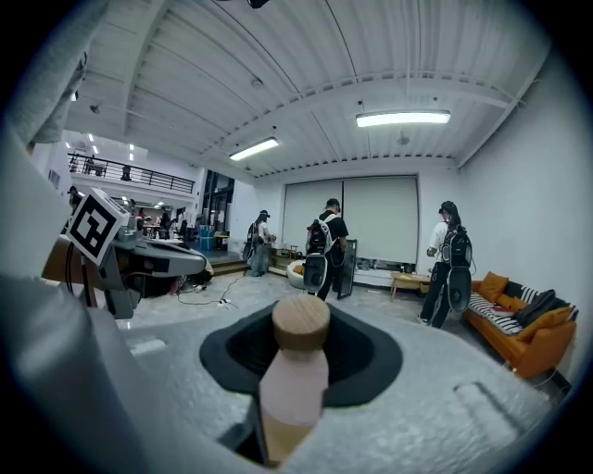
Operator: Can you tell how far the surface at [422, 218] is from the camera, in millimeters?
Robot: 2434 mm
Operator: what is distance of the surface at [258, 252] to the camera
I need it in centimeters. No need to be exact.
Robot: 356 cm
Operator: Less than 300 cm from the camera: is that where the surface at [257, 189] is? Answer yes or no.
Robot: no
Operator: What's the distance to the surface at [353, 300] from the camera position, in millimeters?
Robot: 2290 mm
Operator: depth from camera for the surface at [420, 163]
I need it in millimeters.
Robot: 2406 mm
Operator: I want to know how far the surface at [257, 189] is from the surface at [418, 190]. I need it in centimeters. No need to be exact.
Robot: 477 cm
